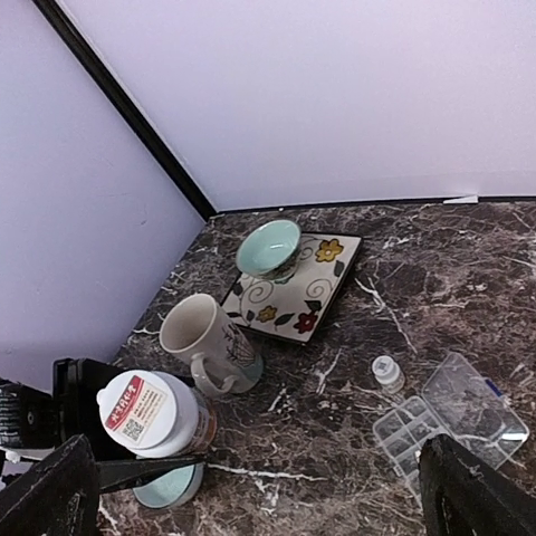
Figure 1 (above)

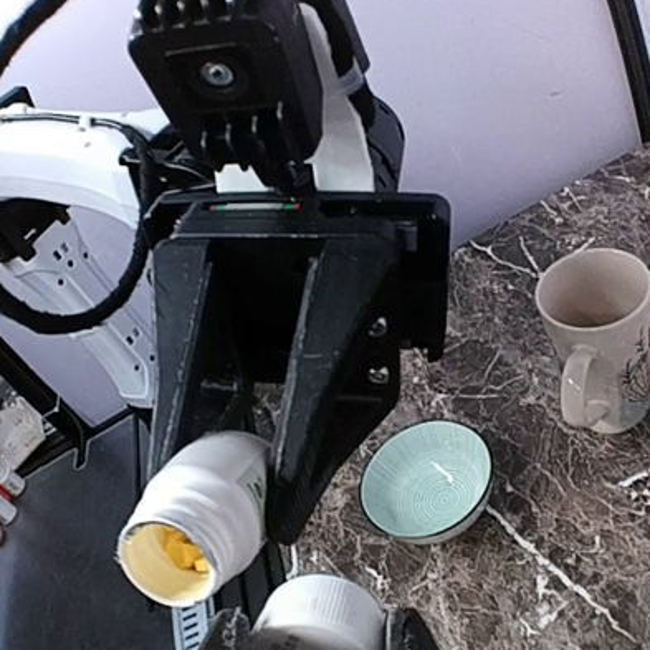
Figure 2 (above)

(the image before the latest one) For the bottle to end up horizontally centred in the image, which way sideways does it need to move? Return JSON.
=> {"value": "left"}
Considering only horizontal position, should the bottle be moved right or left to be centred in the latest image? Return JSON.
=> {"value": "right"}
